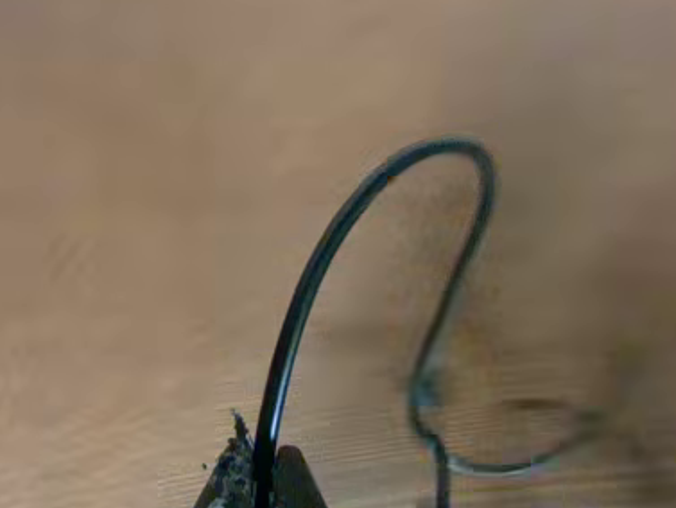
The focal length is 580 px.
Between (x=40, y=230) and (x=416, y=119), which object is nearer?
(x=40, y=230)

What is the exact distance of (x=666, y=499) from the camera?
0.285m

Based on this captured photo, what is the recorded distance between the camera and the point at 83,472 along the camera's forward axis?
0.196 metres

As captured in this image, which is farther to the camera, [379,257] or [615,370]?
[615,370]

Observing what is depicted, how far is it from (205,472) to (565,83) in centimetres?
24.2

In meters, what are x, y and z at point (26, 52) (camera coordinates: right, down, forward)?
(-0.116, -0.075, 0.207)

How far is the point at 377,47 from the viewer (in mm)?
260

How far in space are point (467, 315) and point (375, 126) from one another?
0.090 metres

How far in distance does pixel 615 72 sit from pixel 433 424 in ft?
0.650

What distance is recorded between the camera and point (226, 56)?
0.235 meters

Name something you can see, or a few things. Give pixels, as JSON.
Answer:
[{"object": "thin black cable", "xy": [307, 288]}]

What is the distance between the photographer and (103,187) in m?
0.211

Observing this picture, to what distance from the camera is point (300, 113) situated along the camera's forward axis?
9.58 inches

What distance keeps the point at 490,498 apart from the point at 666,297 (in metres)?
0.135

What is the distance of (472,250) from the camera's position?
0.868 ft

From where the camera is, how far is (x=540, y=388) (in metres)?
0.268

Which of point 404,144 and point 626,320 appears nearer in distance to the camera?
point 404,144

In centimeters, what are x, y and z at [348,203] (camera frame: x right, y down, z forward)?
(0.4, -2.1, 24.4)
